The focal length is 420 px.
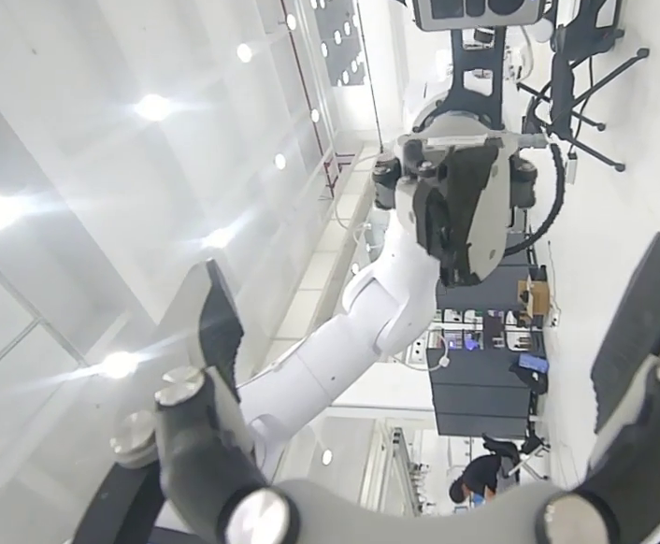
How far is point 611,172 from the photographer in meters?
2.308

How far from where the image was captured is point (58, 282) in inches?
171.71

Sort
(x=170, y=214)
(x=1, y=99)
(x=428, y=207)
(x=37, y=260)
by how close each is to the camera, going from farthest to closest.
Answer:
1. (x=170, y=214)
2. (x=37, y=260)
3. (x=1, y=99)
4. (x=428, y=207)

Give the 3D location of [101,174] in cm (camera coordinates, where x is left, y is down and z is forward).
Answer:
(206.0, -95.8, 440.3)

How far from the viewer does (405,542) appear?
59 mm

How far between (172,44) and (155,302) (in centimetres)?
282.1

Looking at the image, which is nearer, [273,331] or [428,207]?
[428,207]

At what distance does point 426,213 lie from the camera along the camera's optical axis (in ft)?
0.544

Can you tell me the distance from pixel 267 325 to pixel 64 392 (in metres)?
2.453

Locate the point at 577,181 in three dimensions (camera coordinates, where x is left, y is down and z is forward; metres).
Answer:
(-2.046, -0.747, 3.042)

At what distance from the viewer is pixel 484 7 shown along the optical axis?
0.183 metres

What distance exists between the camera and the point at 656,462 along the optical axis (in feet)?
0.181

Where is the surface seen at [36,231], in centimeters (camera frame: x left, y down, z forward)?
(242.7, -39.7, 422.3)

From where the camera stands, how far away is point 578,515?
53mm

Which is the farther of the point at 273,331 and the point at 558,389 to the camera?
the point at 273,331

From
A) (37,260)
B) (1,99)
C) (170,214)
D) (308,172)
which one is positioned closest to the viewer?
(1,99)

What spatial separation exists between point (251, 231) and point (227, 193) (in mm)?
687

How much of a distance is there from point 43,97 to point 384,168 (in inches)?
183.96

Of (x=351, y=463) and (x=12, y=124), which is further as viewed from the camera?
(x=351, y=463)

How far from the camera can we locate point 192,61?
16.642 ft

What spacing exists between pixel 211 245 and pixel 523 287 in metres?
3.752

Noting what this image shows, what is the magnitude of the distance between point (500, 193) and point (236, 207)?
5.813 metres

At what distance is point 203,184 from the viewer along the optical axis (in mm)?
5340
